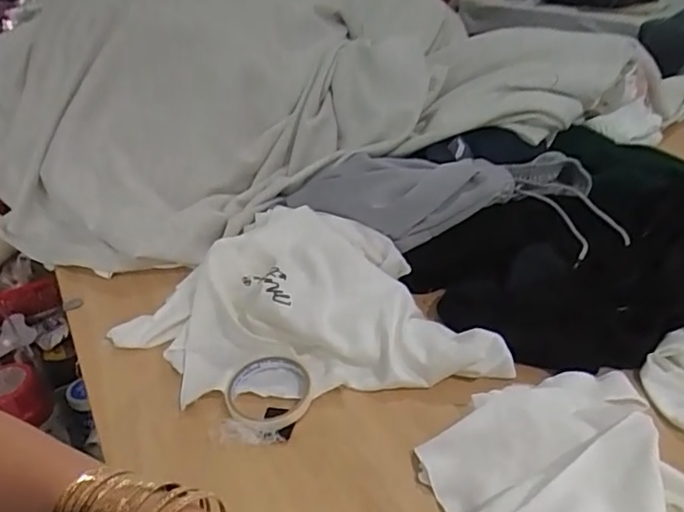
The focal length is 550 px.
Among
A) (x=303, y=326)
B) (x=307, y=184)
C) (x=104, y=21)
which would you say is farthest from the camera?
(x=104, y=21)

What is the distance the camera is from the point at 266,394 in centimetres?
56.1

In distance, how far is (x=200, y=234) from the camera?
29.96 inches

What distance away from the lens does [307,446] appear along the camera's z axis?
506 millimetres

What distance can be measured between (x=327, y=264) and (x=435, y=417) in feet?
0.71

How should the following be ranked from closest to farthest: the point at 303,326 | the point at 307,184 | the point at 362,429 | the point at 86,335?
1. the point at 362,429
2. the point at 303,326
3. the point at 86,335
4. the point at 307,184

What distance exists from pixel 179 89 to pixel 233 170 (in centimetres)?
14.1

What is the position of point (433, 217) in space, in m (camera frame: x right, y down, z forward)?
(0.110, -0.047, 0.669)

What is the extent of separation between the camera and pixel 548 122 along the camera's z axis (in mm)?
765

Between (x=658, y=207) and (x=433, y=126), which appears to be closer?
(x=658, y=207)

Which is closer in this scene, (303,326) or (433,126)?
(303,326)

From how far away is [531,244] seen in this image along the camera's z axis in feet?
2.17

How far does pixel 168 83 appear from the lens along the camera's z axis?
0.78 meters

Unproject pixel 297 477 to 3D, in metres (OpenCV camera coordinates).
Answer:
(-0.040, 0.196, 0.482)

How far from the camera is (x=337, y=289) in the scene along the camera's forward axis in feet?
2.07

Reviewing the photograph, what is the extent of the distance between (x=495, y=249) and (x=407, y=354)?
18.5 centimetres

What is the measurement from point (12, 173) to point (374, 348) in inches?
28.55

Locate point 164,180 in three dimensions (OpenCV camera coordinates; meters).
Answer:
(-0.278, -0.118, 0.846)

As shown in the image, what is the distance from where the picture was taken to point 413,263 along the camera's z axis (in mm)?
690

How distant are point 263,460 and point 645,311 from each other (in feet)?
1.30

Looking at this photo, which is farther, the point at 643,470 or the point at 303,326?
the point at 303,326

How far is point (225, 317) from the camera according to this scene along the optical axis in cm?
62.1

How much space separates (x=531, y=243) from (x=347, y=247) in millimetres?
218
